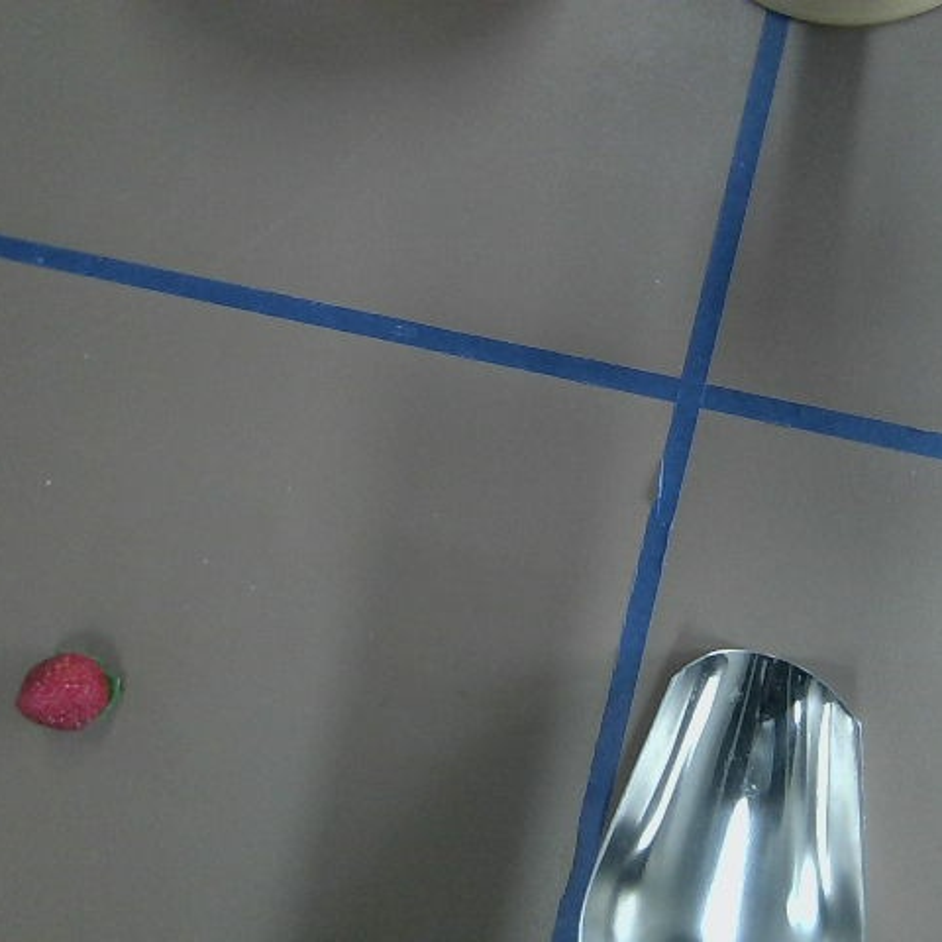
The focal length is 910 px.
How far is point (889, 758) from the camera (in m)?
0.346
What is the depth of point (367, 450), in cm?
37.4
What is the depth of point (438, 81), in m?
0.379
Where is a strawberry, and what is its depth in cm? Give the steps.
Pixel: (69, 691)
Opposite edges: (36, 666), (94, 719)
Apparent size = √((94 − 36)² + (719 − 666)²) = 79 px
Real size ≈ 3.1 cm
Distance = focal length × real size / apparent size = 910 × 3.1 / 79 = 35.7 cm
